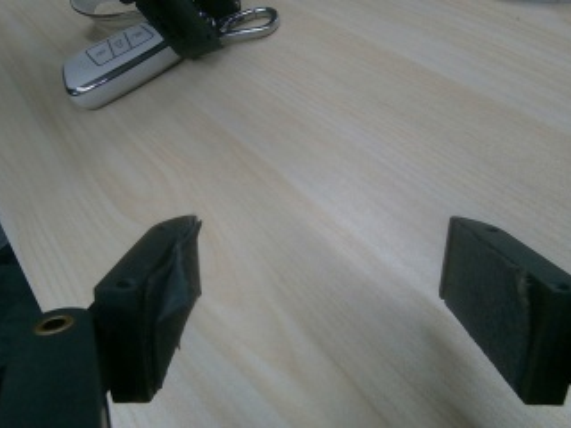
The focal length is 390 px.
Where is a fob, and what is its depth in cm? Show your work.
Pixel: (116, 66)
Edge pixels: (67, 92), (162, 39)
Size in pixels = √((162 − 67)² + (92 − 39)²) = 109 px
Real size ≈ 5.8 cm
Depth = focal length × real size / size in pixels = 390 × 5.8 / 109 = 20.8 cm
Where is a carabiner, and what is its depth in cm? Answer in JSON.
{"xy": [229, 34], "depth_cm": 21.2}
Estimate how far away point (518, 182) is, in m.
0.140
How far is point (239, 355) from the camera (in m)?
0.134
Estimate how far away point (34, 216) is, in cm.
18.7
